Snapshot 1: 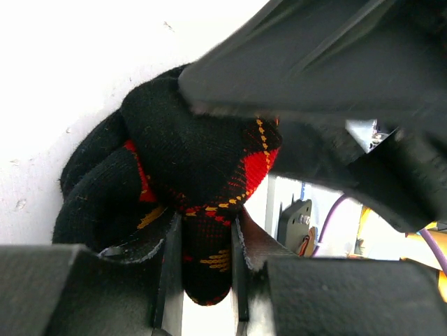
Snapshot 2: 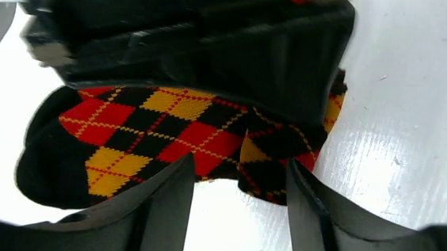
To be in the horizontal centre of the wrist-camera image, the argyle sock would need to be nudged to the right.
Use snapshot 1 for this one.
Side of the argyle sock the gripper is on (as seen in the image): right
